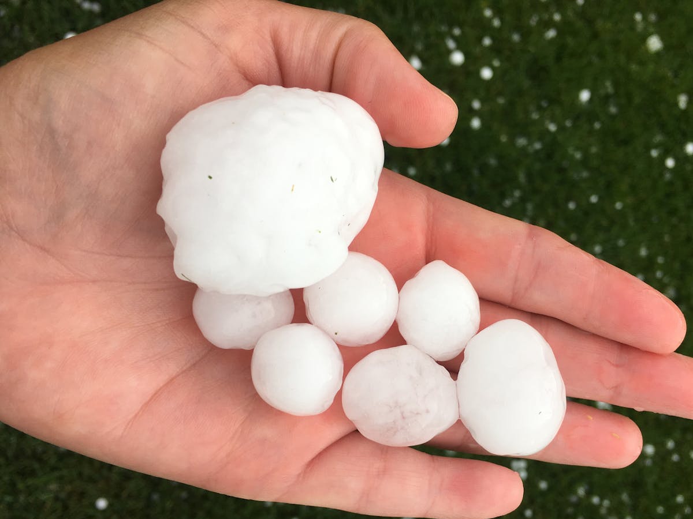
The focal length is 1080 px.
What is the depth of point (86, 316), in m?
0.286
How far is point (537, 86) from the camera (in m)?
0.403
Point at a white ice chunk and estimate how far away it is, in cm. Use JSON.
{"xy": [267, 189], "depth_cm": 27.0}
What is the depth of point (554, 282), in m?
0.321
